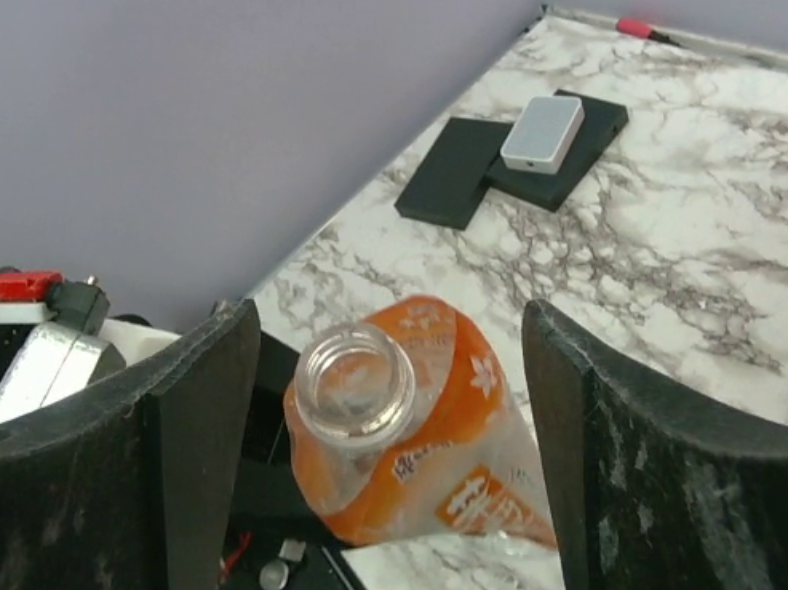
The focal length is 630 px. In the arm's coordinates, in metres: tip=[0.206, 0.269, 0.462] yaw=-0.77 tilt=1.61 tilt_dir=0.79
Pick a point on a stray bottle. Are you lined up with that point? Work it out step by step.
Stray bottle: at (409, 429)
Where the gripper would land, going straight down: (440, 383)
Offset right in the picture: about -0.009 m
Offset up in the picture: about -0.013 m
Picture right, in the arm's axes = (cos(yaw), sin(yaw)) = (cos(-0.77), sin(-0.77)) = (0.718, -0.696)
Picture up, in the arm's axes = (-sin(yaw), cos(yaw)) = (0.696, 0.718)
Move = offset right * picture right + offset up * picture up = -0.009 * (0.718, -0.696) + (-0.013) * (0.696, 0.718) = (-0.016, -0.003) m
Goal = tip + move = (0.206, 0.269) + (-0.016, -0.003) = (0.190, 0.266) m
Distance to move = sqrt((-0.016)^2 + (-0.003)^2) = 0.016 m
Lined up (within 0.02 m)? 0.016 < 0.02, so yes
